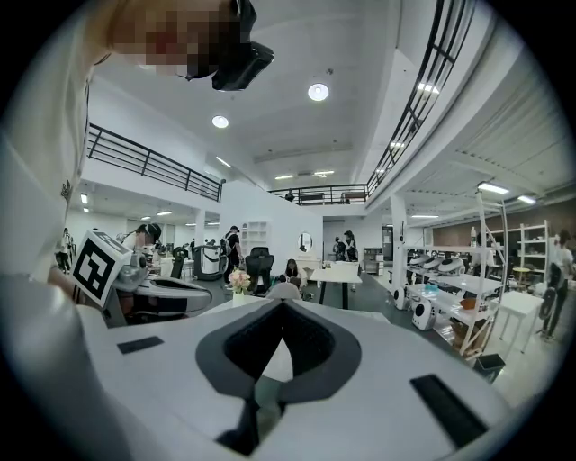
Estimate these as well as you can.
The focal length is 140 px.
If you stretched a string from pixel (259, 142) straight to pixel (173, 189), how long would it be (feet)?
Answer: It comes to 14.5 feet.
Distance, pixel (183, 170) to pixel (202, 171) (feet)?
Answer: Somewhere around 3.3 feet.
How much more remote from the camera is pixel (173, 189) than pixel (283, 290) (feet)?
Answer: My estimate is 6.5 feet.
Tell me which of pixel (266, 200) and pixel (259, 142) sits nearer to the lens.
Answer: Pixel (266, 200) is nearer the lens.
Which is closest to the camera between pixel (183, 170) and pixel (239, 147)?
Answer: Closer: pixel (183, 170)
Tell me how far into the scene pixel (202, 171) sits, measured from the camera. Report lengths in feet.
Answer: 15.6 feet or so.
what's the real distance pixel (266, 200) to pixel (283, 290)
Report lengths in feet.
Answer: ~11.7 feet
